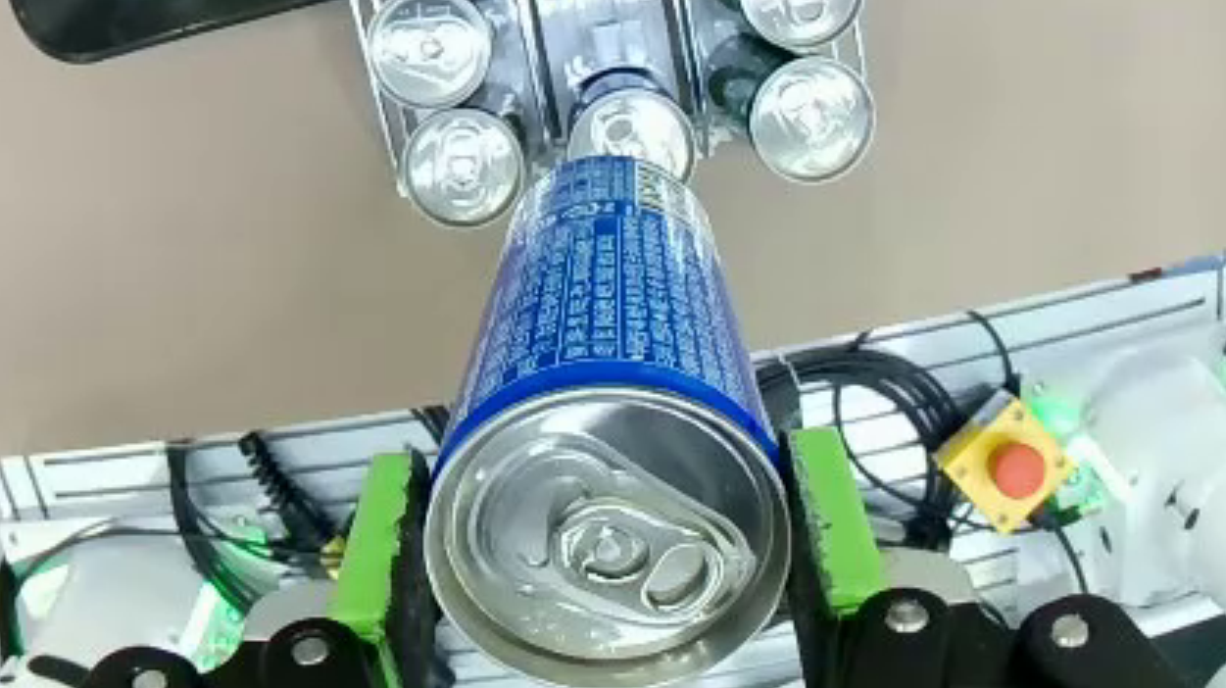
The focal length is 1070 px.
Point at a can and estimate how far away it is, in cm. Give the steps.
Pixel: (430, 36)
Edge pixels: (366, 45), (492, 45)
Span in pixels = 492 - 366 = 126 px
Physical span: about 5.2 cm
Depth = focal length * physical span / span in pixels = 1070 * 5.2 / 126 = 44.2 cm
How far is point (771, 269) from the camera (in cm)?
57.8
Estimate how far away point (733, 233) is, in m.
0.57
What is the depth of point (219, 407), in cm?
61.1
